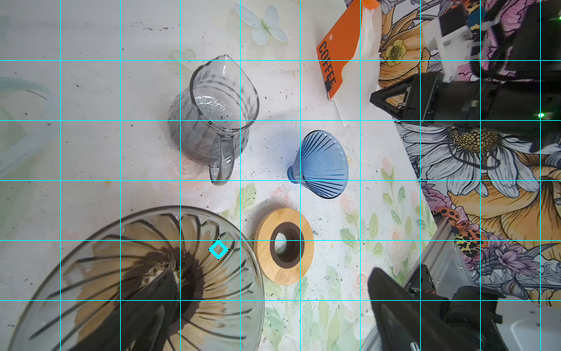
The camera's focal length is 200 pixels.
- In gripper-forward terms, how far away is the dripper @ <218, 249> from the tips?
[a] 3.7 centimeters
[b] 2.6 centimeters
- a
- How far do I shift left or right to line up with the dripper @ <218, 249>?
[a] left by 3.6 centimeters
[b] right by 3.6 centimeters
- a
